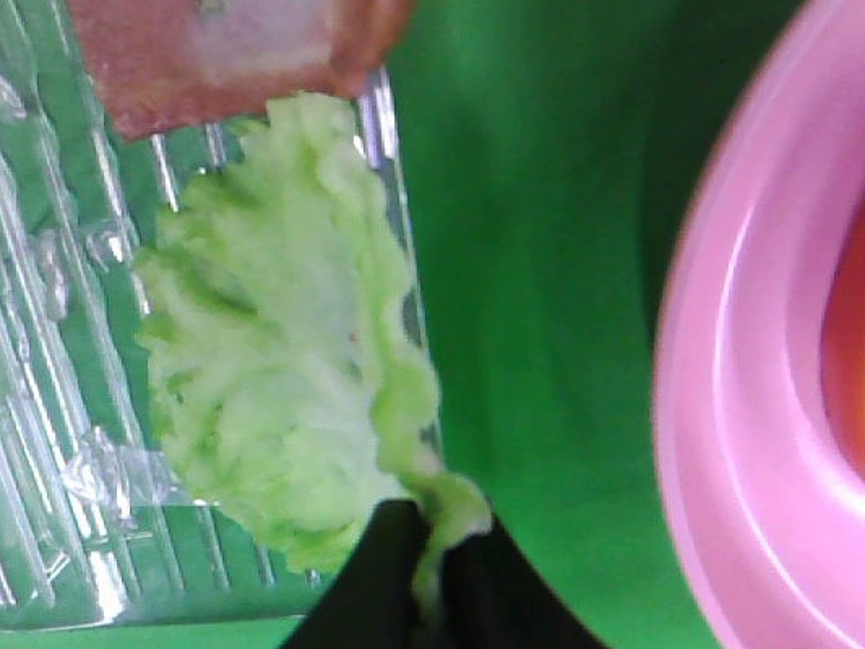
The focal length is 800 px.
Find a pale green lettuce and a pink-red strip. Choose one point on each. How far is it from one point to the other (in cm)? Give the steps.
Pale green lettuce: at (276, 357), depth ≈ 15.1 cm
Pink-red strip: at (221, 55), depth ≈ 14.6 cm
Gap in the image plane ≈ 5.5 cm
Depth gap = 15.1 - 14.6 = 0.5 cm
Total distance = sqrt(gap in the image plane^2 + depth gap^2) = sqrt(5.5^2 + 0.5^2) = 5.5 cm
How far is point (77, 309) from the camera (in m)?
0.167
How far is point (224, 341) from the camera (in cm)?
15.2
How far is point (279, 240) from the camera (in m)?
0.143
